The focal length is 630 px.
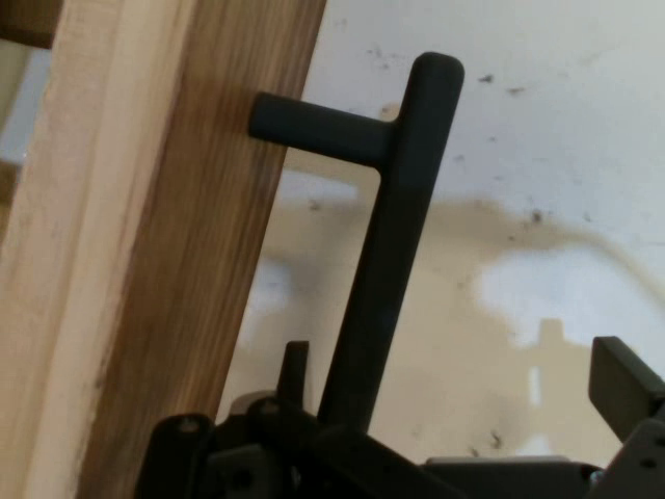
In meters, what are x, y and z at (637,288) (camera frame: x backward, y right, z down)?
(-0.231, 0.111, 0.014)

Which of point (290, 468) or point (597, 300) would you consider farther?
point (597, 300)

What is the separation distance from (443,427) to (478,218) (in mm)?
80

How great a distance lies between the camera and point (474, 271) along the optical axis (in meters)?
0.239

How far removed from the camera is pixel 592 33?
235 millimetres

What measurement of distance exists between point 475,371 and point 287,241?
8.8 centimetres

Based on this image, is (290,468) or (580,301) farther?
(580,301)

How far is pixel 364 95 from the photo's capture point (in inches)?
9.73

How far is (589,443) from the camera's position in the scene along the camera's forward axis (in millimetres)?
232

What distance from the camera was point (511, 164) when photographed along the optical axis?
9.38 inches

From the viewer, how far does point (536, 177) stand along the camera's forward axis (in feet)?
0.777

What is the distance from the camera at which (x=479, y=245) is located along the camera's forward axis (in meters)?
0.239

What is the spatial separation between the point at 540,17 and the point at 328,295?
0.133m

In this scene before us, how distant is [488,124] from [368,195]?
0.174ft

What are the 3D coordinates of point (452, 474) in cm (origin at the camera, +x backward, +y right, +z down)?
(-10.8, 2.0, 3.9)

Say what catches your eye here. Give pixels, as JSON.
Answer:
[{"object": "black handle", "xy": [390, 259]}]

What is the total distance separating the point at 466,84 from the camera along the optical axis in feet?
0.793
